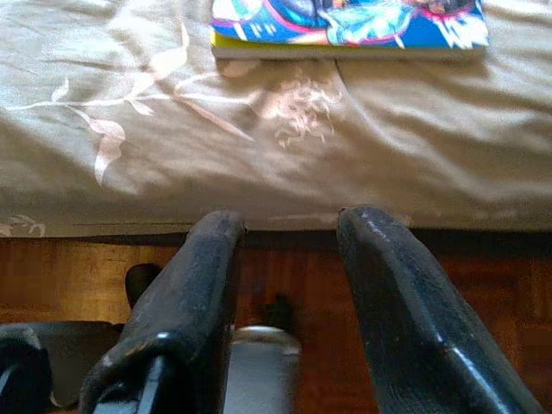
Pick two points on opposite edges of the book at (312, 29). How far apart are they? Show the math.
True size: about 21.8 cm
Edge pixels: (211, 29), (486, 29)
Apparent size = 486 - 211 = 275 px
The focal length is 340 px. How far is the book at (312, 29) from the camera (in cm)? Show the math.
Distance = focal length * true size / apparent size = 340 * 21.8 / 275 = 27.0 cm
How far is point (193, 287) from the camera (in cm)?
6.1
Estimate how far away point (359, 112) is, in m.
0.271
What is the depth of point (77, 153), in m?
0.278
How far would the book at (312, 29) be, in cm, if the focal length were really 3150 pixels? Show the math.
Distance = focal length * true size / apparent size = 3150 * 21.8 / 275 = 249.7 cm
